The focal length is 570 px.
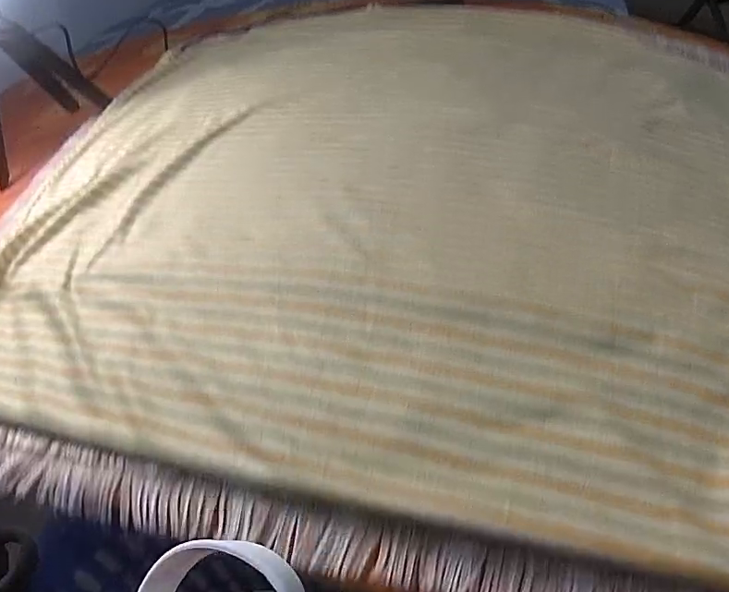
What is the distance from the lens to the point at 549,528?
161 millimetres

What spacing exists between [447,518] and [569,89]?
321 mm

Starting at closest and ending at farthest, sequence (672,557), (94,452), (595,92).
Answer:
(672,557) < (94,452) < (595,92)

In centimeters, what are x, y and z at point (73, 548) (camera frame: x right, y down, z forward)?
(-15.8, 13.1, 25.6)

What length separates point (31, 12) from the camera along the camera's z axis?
0.913 m

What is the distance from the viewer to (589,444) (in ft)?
0.599

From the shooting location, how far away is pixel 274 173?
329 millimetres

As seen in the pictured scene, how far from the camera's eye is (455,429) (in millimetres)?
193

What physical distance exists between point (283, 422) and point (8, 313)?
0.670 feet

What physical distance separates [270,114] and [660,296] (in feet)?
0.916

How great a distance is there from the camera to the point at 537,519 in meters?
0.164

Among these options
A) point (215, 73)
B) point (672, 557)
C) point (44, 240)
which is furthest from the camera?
point (215, 73)

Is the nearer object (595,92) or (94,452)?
(94,452)

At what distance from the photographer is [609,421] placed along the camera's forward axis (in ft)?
0.617

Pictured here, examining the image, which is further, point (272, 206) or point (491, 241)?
point (272, 206)

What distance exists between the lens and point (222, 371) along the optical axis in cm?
22.7

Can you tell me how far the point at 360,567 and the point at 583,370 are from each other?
0.110 m

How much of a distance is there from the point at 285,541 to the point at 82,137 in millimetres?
436

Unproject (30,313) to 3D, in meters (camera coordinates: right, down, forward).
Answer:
(-0.187, 0.000, 0.285)

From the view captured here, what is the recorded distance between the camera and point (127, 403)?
22.3cm

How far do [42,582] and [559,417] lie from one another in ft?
0.882

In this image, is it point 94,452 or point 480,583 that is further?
point 94,452

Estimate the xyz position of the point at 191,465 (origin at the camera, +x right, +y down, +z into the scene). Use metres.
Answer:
(-0.064, 0.062, 0.197)
